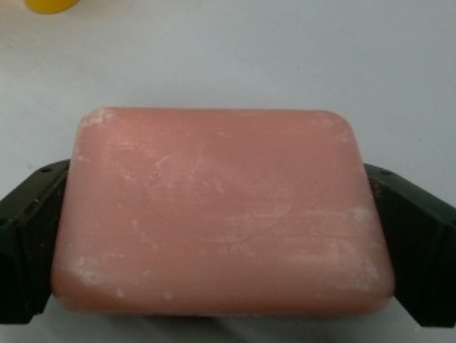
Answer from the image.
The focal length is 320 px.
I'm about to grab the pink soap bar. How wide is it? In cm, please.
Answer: 4.9 centimetres
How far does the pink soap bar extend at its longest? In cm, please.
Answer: 7.2 centimetres
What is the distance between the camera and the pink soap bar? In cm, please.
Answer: 7.0 centimetres
